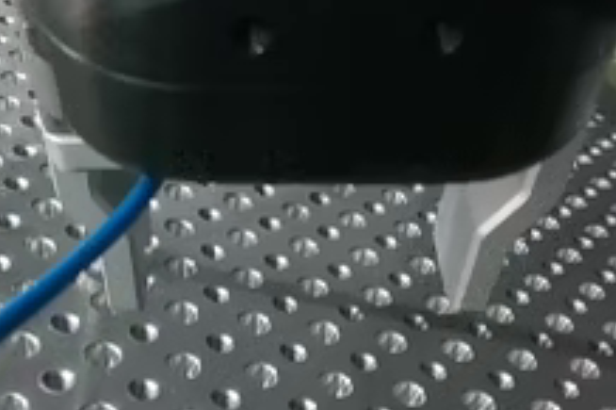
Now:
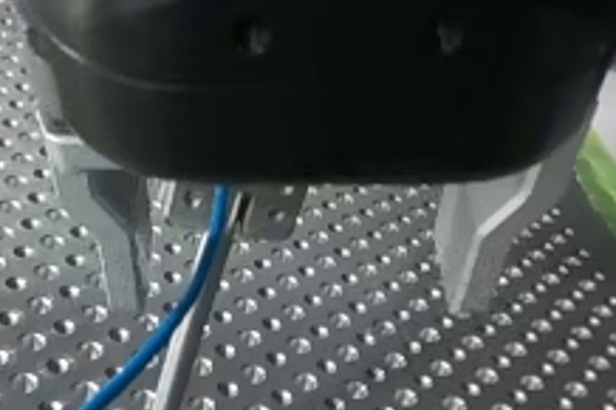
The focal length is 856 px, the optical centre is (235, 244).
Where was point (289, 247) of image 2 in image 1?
hidden
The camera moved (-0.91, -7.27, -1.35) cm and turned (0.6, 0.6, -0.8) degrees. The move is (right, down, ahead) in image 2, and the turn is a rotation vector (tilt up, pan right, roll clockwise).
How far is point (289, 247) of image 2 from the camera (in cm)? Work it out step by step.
In image 1: hidden, so can't triangulate
Depth by eye ~ 38.8 cm
